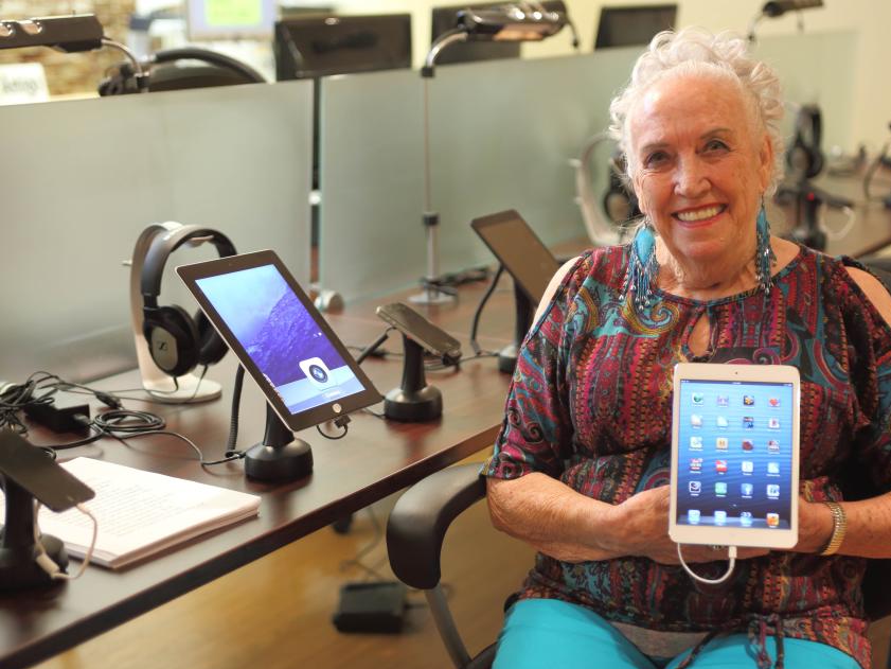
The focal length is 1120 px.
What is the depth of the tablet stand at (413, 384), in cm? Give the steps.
Opposite edges: (403, 334), (403, 423)
Physical span parallel to the image plane ≈ 13.4 cm
Span in the image = 423 - 334 = 89 px
Distance from the camera = focal length · physical span / span in the image = 1120 · 13.4 / 89 = 168.6 cm
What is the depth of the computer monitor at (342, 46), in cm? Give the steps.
Opposite edges: (273, 50), (411, 40)
Physical span parallel to the image plane ≈ 36.3 cm
Span in the image = √((411 - 273)² + (50 - 40)²) = 138 px
Distance from the camera = focal length · physical span / span in the image = 1120 · 36.3 / 138 = 294.6 cm
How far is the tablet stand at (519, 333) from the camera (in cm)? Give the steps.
Opposite edges: (524, 289), (506, 375)
Physical span parallel to the image plane ≈ 15.2 cm
Span in the image = √((524 - 506)² + (375 - 289)²) = 88 px
Distance from the camera = focal length · physical span / span in the image = 1120 · 15.2 / 88 = 193.5 cm
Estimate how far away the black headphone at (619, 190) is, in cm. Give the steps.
Opposite edges: (610, 158), (632, 224)
Physical span parallel to the image plane ≈ 19.1 cm
Span in the image = √((632 - 610)² + (224 - 158)²) = 70 px
Distance from the camera = focal length · physical span / span in the image = 1120 · 19.1 / 70 = 305.6 cm
